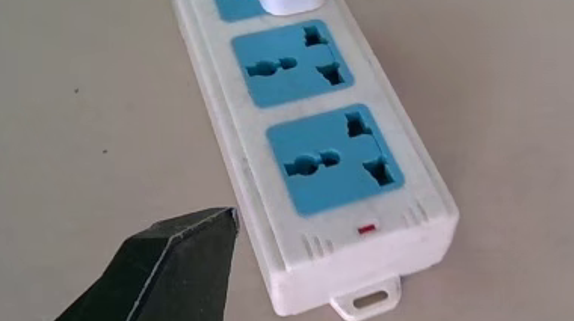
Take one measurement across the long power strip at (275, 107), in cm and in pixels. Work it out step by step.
True size ≈ 5.7 cm
Edges: (214, 129), (380, 70)
Size in pixels = √((380 - 214)² + (129 - 70)²) = 176 px
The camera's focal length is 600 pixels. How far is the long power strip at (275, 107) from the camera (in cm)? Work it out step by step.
Distance = focal length × true size / size in pixels = 600 × 5.7 / 176 = 19.4 cm
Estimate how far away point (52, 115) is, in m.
0.225
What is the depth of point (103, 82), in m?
0.237
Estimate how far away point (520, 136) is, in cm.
24.5
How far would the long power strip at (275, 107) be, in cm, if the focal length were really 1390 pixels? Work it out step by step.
Distance = focal length × true size / size in pixels = 1390 × 5.7 / 176 = 45.0 cm
